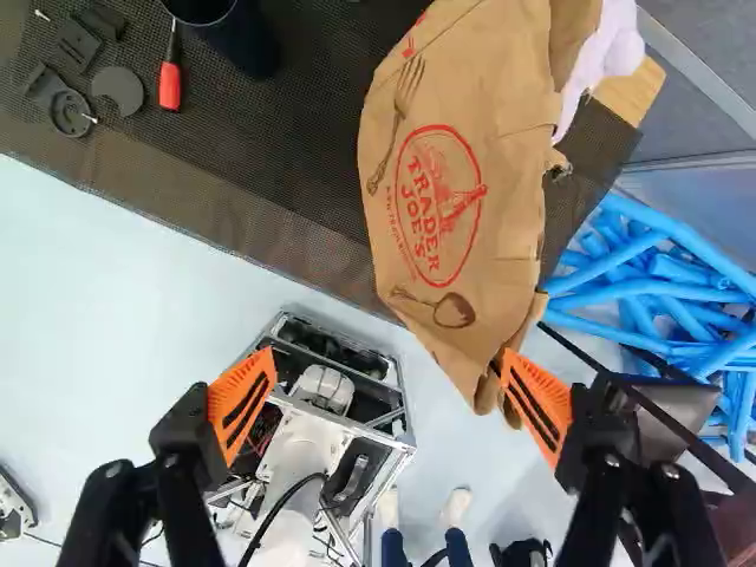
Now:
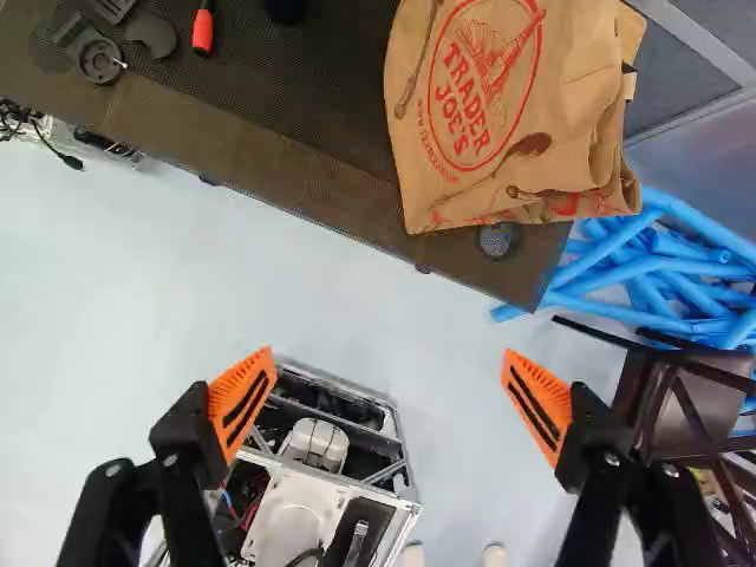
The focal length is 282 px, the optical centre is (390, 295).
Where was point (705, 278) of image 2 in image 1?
[698, 302]
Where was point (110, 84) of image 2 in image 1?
[83, 138]
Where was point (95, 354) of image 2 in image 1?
[109, 329]
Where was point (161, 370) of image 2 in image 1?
[169, 346]
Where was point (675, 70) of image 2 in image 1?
[695, 116]
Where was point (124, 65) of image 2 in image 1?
[95, 119]
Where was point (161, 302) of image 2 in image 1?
[165, 286]
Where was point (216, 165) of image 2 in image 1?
[195, 224]
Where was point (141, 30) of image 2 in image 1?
[107, 82]
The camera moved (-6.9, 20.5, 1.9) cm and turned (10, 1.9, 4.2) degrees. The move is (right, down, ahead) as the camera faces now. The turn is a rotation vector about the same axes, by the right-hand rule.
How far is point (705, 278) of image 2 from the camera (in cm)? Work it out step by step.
Match in image 1: (698, 302)
Lens distortion: too large to triangulate
Estimated depth ~ 117.7 cm
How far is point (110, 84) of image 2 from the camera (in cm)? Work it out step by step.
Match in image 1: (83, 138)
Lens distortion: too large to triangulate
Estimated depth ~ 43.6 cm
